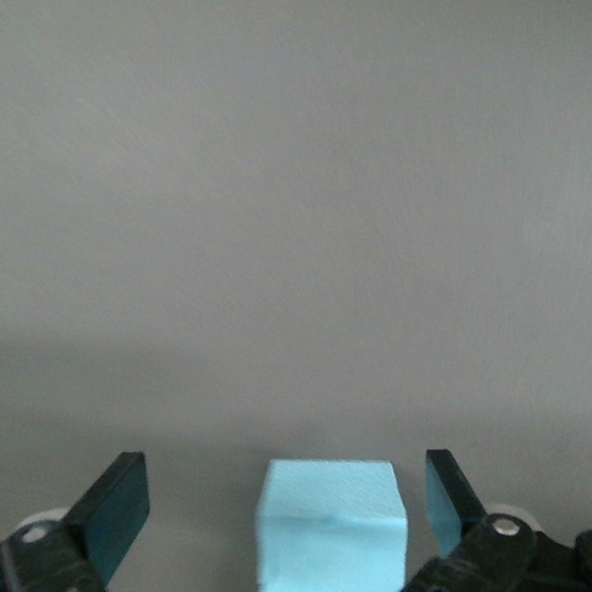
Can you see a blue block? Answer yes or no. Yes.
